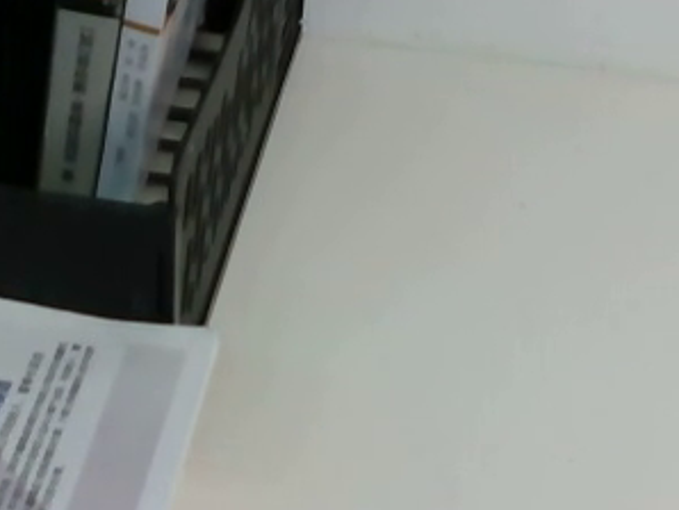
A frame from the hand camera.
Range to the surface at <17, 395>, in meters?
Approximately 0.409 meters.
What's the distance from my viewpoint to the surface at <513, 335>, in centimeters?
I'd say 52.1 centimeters.
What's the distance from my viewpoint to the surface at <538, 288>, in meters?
Estimated at 0.545 meters.
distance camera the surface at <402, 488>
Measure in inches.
Around 18.0 inches.
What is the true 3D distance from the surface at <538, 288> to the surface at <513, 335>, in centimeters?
About 3.1 centimeters, straight-line.
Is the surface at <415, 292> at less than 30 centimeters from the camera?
no
